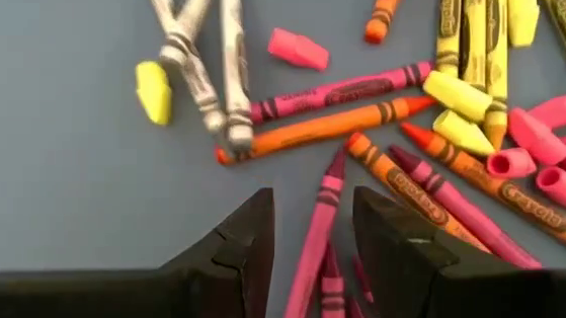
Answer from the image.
Question: I'd like the distance from the camera to the pink crayon at (x=315, y=238). Answer in millimetres.
Answer: Approximately 125 mm

Question: What is the true 3D distance from the point at (x=244, y=154) to the pink crayon at (x=315, y=238)? Answer in millimetres.
Answer: Approximately 42 mm

Question: What's the z-distance of the point at (x=177, y=108) from the camera? Answer in millimetres.
Answer: Approximately 138 mm

Question: Can you tell how far the point at (x=226, y=90) is from the camera? Answer in millimetres.
Answer: Approximately 129 mm

Question: How far into the scene is the point at (x=197, y=279), counting from the camera? Answer in millimetres.
Answer: Approximately 41 mm

